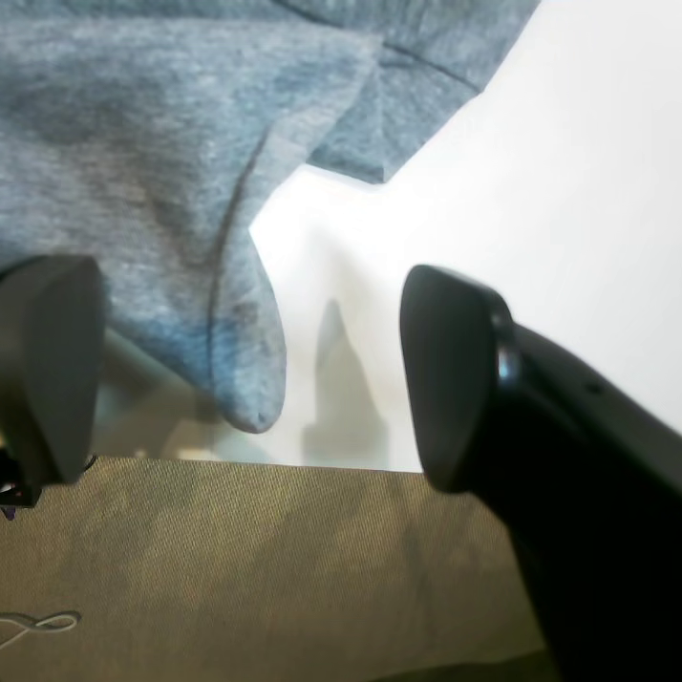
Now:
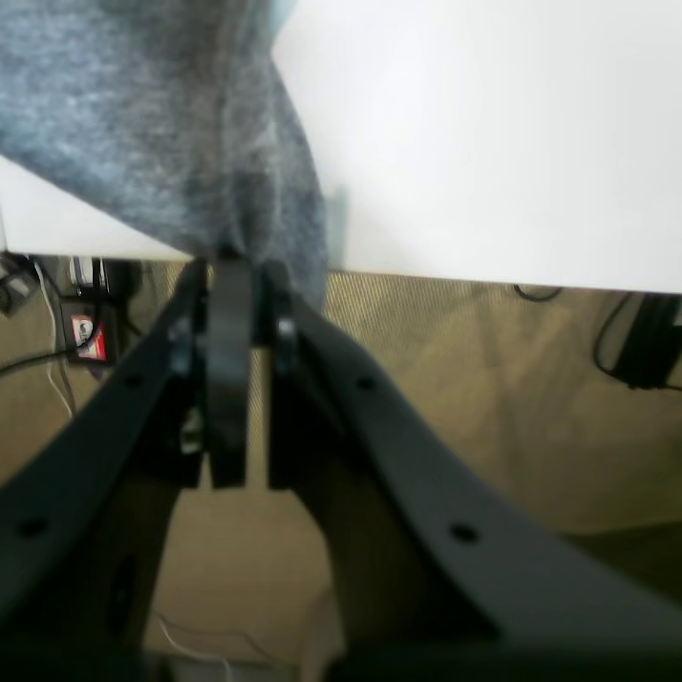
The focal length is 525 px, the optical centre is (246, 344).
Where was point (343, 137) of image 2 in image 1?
[306, 378]
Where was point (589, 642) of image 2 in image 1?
on the gripper
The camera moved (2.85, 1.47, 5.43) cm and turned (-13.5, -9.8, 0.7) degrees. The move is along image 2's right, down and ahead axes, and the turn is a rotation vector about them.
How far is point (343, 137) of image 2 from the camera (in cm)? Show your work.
Same point in image 1: (306, 378)
Lens distortion: small
Corrected for the turn = (306, 378) rotated by (13.5, 9.8, -0.7) degrees = (401, 251)
Shift in y = 251 − 137 = 114 px
Pixels from centre = 251 − 344 = -93 px
Depth = (focal length × move down − pixels from centre × move ahead) ÷ shift = (525 × 1.47 − (-93) × 5.43) ÷ 114 = (771.75 − (-504.99)) ÷ 114 = 1276.74 ÷ 114 = 11.2 cm
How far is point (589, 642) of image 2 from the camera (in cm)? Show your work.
Same point in image 1: it moves with the camera, so can't triangulate
Depth ≈ 4.5 cm
